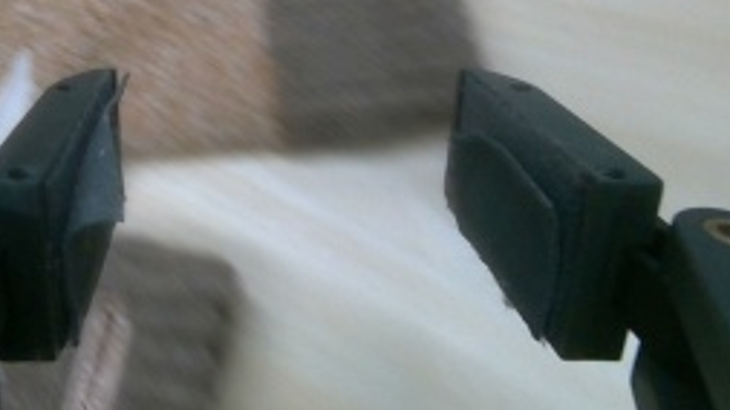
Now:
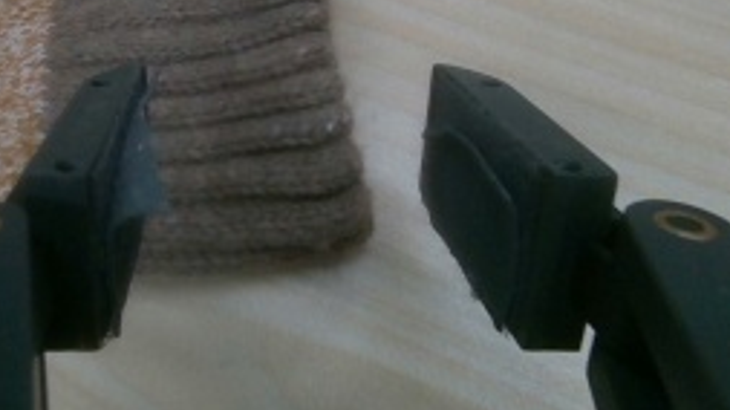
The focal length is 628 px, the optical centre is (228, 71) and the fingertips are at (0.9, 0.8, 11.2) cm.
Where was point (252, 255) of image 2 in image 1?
[416, 119]
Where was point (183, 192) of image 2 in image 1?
[371, 82]
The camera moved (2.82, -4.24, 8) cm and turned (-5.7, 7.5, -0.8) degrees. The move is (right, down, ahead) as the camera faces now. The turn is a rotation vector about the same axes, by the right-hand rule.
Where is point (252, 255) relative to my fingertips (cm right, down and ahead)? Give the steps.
In image 1: (416, 119)
Lens distortion: small
Corrected for the turn = (416, 119) rotated by (5.7, -7.5, 0.8) degrees = (329, 58)
Disparity in y = 58 - 255 = -197 px
Pixels from centre = 58 - 71 = -13 px
Depth = (focal length * move down - pixels from centre * move ahead) / disparity = (628 * (-4.24) - (-13) * 8) / (-197) = (-2662.72 - (-104)) / (-197) = -2558.72 / (-197) = 13.0 cm
Right of the camera = (x - centre x) * depth / focal length = (252 - 228) * 13.0 / 628 = 0.5 cm
Down from the camera = (y - centre y) * depth / focal length = (255 - 71) * 13.0 / 628 = 3.8 cm
Offset = (right, down, depth) - fingertips = (0.5, 3.8, 13.0) - (0.9, 0.8, 11.2) = (-0.4, 3.0, 1.8) cm
Between the fingers? no
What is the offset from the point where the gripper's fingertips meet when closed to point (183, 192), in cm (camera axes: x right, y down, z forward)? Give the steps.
In image 1: (371, 82)
Lens distortion: small
Corrected for the turn = (371, 82) rotated by (5.7, -7.5, 0.8) degrees = (287, 21)
Disparity in y = 21 - 192 = -171 px
Pixels from centre = 21 - 71 = -50 px
Depth = (focal length * move down - pixels from centre * move ahead) / disparity = (628 * (-4.24) - (-50) * 8) / (-171) = (-2662.72 - (-400)) / (-171) = -2262.72 / (-171) = 13.2 cm
Right of the camera = (x - centre x) * depth / focal length = (183 - 228) * 13.2 / 628 = -0.9 cm
Down from the camera = (y - centre y) * depth / focal length = (192 - 71) * 13.2 / 628 = 2.5 cm
Offset = (right, down, depth) - fingertips = (-0.9, 2.5, 13.2) - (0.9, 0.8, 11.2) = (-1.8, 1.7, 2.0) cm
Between the fingers? no
